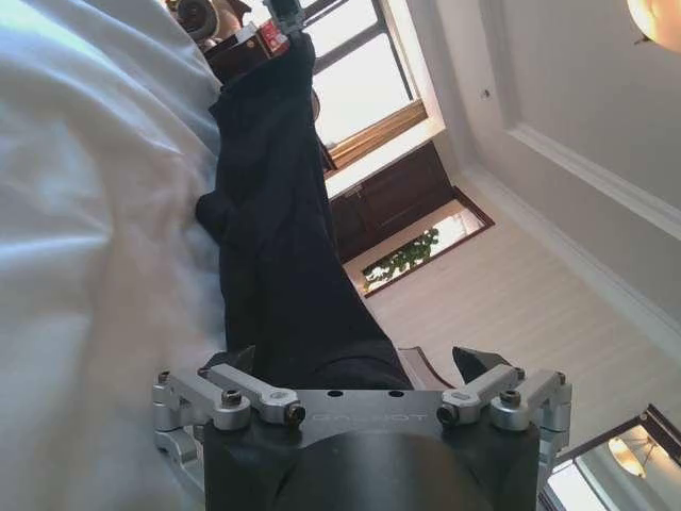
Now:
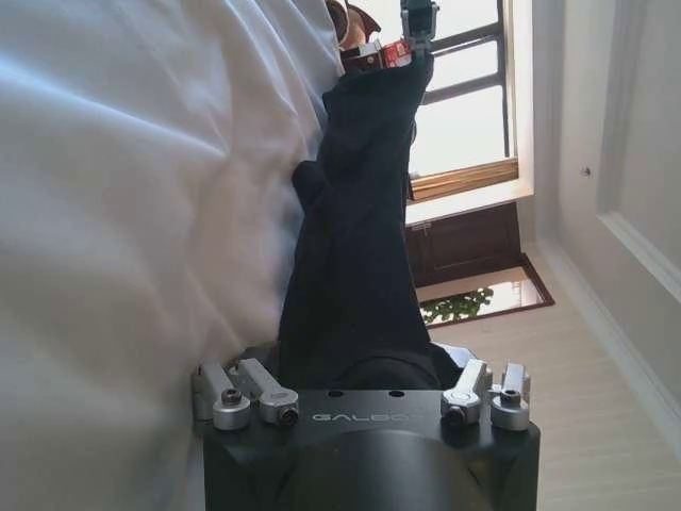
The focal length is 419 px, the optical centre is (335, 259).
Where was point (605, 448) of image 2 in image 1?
[573, 336]
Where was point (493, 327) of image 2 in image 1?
[447, 263]
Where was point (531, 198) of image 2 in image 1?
[445, 132]
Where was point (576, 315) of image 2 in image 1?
[516, 228]
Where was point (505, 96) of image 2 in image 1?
[392, 42]
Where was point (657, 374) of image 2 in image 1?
[596, 256]
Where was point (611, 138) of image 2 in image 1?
[497, 57]
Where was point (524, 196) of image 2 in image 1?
[438, 133]
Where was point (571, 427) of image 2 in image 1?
[541, 328]
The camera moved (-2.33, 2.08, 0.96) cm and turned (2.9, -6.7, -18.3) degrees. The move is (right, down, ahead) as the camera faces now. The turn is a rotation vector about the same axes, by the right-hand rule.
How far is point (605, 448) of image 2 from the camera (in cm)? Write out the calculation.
Match in image 1: (573, 336)
Lens distortion: small
Corrected for the turn = (573, 336) rotated by (-2.9, 6.7, 18.3) degrees = (602, 450)
Disparity in x = 602 - 605 = -3 px, too small to triangulate
Depth ≈ 326.9 cm
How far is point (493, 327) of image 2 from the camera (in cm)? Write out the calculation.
Match in image 1: (447, 263)
Lens distortion: small
Corrected for the turn = (447, 263) rotated by (-2.9, 6.7, 18.3) degrees = (490, 329)
Disparity in x = 490 - 493 = -3 px, too small to triangulate
Depth ≈ 449.0 cm
